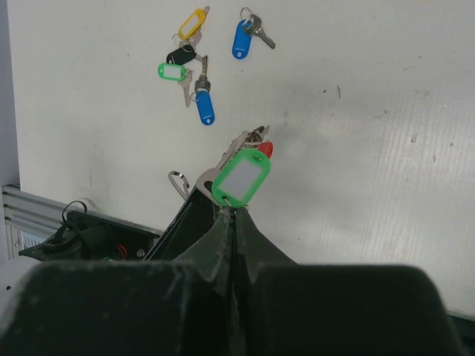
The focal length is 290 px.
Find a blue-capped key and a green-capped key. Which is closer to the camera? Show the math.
Blue-capped key: pixel (203, 99), depth ~ 40.4 cm
Green-capped key: pixel (240, 179), depth ~ 16.4 cm
Compare the depths: 16.4 < 40.4
Answer: green-capped key
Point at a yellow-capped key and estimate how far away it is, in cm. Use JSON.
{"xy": [197, 18], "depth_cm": 39.0}
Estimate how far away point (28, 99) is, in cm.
55.2
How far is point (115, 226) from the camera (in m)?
0.501
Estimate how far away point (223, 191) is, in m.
0.159
